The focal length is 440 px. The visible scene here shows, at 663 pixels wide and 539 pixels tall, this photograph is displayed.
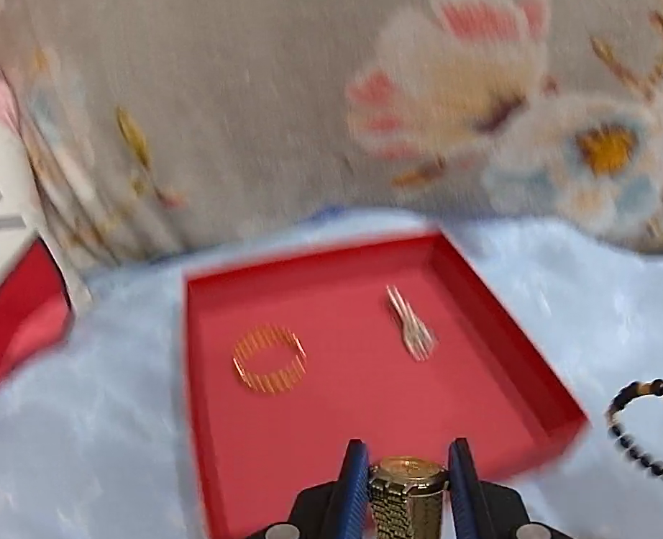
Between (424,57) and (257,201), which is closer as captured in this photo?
(424,57)

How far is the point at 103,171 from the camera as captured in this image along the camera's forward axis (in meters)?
0.438

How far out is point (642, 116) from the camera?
341 millimetres

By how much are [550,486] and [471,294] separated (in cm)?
17.9

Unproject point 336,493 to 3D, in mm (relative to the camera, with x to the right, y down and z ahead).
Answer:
(0, 47, 85)

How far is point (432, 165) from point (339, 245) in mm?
124

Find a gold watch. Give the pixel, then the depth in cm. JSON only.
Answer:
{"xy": [407, 527], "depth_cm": 10.3}

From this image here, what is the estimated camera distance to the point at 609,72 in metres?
0.325

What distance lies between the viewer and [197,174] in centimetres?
43.9

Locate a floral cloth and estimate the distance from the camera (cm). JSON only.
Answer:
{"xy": [407, 49], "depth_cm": 34.7}

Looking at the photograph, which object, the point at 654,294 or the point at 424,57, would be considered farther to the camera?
the point at 654,294

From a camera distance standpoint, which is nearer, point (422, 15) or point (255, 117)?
point (422, 15)

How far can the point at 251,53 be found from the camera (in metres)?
0.359

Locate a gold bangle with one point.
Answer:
[268, 362]

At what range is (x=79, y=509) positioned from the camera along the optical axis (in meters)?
0.245

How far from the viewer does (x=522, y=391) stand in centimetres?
30.8

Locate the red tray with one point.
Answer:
(335, 466)

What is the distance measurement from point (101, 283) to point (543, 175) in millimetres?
501

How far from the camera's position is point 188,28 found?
0.342 meters

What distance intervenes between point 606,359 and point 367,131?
306 mm

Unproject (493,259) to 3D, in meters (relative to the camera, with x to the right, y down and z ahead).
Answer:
(0.166, -0.013, 0.436)
